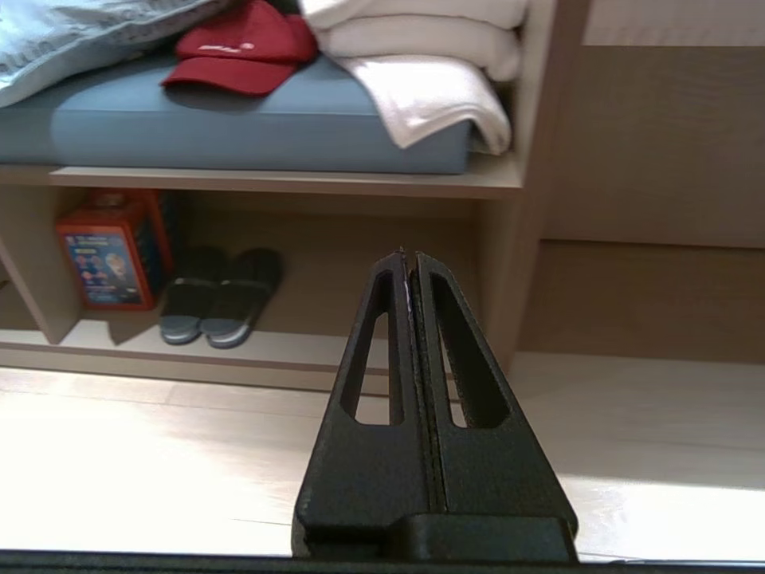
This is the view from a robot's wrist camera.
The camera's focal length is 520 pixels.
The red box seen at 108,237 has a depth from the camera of 92.9 centimetres.
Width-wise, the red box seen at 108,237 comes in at 15.5 centimetres.
